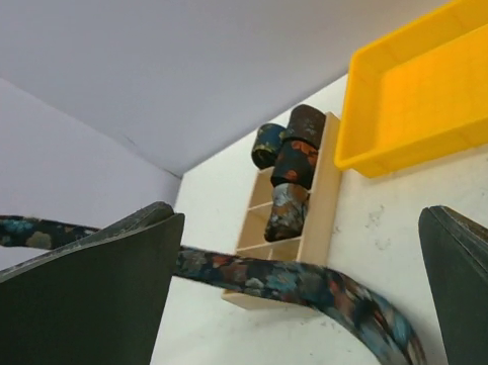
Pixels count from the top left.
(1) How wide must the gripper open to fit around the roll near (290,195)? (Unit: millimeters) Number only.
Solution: 49
